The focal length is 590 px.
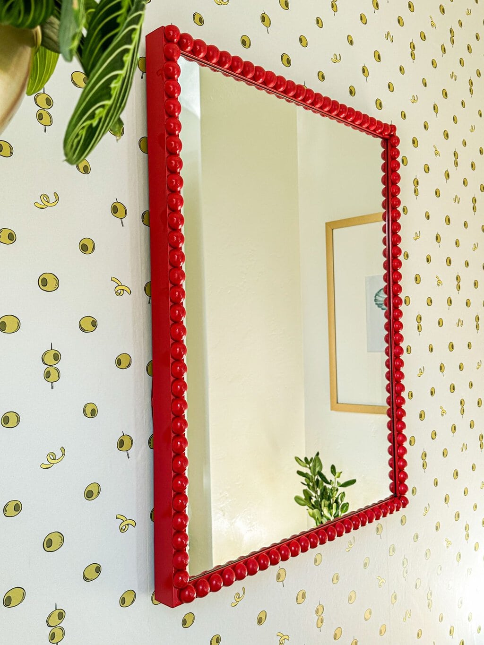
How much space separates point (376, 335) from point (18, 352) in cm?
74

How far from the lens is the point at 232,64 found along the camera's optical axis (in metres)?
0.88

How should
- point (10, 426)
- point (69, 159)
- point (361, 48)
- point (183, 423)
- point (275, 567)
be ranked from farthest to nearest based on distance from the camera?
point (361, 48), point (275, 567), point (183, 423), point (10, 426), point (69, 159)

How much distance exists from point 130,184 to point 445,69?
1.09 m

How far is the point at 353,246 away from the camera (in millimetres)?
1147

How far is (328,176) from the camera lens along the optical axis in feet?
3.57

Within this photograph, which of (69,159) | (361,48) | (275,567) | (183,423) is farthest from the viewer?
(361,48)

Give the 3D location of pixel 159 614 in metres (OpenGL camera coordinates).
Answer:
(-0.11, -0.40, -0.81)

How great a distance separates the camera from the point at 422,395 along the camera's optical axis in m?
1.37

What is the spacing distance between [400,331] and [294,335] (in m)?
0.37

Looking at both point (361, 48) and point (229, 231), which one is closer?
point (229, 231)

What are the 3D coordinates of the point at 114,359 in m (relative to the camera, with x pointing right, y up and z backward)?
(-0.17, -0.05, -0.77)

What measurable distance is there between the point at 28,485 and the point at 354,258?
0.73m

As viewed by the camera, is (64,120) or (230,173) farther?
(230,173)

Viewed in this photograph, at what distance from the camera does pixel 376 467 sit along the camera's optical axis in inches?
46.1

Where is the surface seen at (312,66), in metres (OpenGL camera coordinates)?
(0.13, 0.48, -1.10)

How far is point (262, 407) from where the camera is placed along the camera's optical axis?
926mm

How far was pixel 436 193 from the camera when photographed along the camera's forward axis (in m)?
1.45

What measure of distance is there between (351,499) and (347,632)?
27cm

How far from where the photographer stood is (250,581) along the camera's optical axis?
94 centimetres

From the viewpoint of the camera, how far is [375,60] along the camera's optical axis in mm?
1269

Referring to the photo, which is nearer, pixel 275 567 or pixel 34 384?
pixel 34 384

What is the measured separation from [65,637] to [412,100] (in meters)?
1.29
